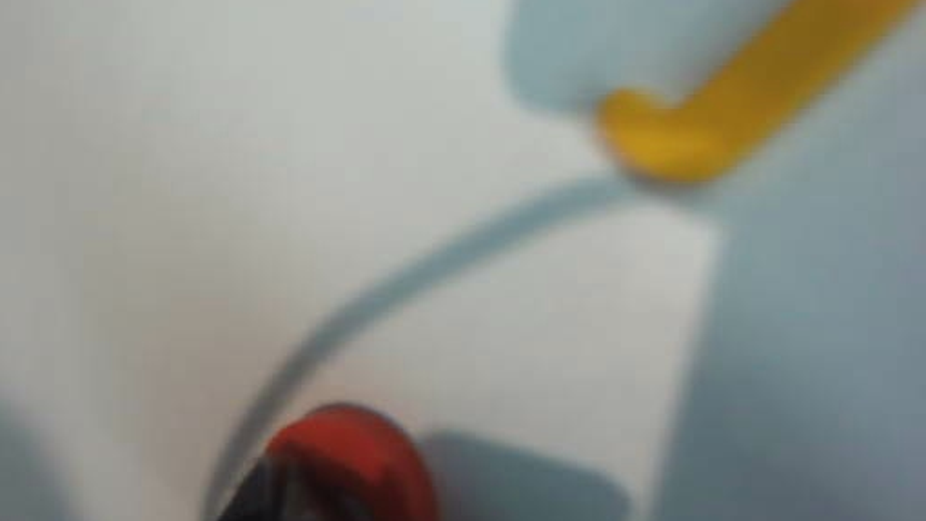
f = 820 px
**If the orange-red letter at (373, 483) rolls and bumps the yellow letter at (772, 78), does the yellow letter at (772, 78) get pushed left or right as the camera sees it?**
right

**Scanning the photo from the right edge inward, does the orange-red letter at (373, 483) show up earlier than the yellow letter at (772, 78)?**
no

